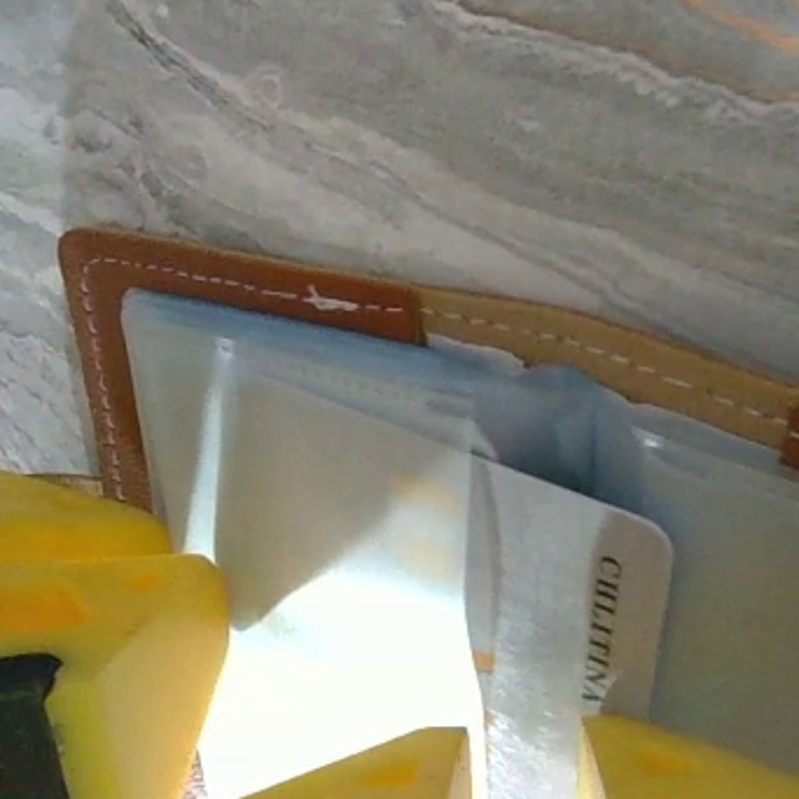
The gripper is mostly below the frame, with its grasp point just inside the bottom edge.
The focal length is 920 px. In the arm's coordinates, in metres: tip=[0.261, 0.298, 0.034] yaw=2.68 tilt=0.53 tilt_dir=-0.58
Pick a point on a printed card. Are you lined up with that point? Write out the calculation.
Printed card: pixel (603, 606)
Where the gripper would land: (549, 736)
Offset right in the image ≈ 0.005 m
Offset up in the image ≈ 0.018 m
Image right, in the arm's axes = (cos(yaw), sin(yaw)) = (cos(2.68), sin(2.68)) = (-0.895, 0.445)
Image up, in the arm's axes = (-sin(yaw), cos(yaw)) = (-0.445, -0.895)
Move = offset right × image right + offset up × image up = 0.005 × (-0.895, 0.445) + 0.018 × (-0.445, -0.895) = (-0.012, -0.014) m
Goal = tip + move = (0.261, 0.298) + (-0.012, -0.014) = (0.249, 0.284) m
Length of the move = √((-0.012)² + (-0.014)²) = 0.018 m
Lined up (within 0.02 m)? 0.018 < 0.02, so yes
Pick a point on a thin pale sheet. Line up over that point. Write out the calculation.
Thin pale sheet: pixel (519, 793)
Where the gripper would land: (549, 736)
Offset right in the image ≈ -0.004 m
Offset up in the image ≈ -0.009 m
Image right, in the arm's axes = (cos(yaw), sin(yaw)) = (cos(2.68), sin(2.68)) = (-0.895, 0.445)
Image up, in the arm's axes = (-sin(yaw), cos(yaw)) = (-0.445, -0.895)
Move = offset right × image right + offset up × image up = -0.004 × (-0.895, 0.445) + (-0.009) × (-0.445, -0.895) = (0.008, 0.006) m
Goal = tip + move = (0.261, 0.298) + (0.008, 0.006) = (0.269, 0.304) m
Length of the move = √(0.008² + 0.006²) = 0.010 m
Lined up already (within 0.02 m)? 0.010 < 0.02, so yes
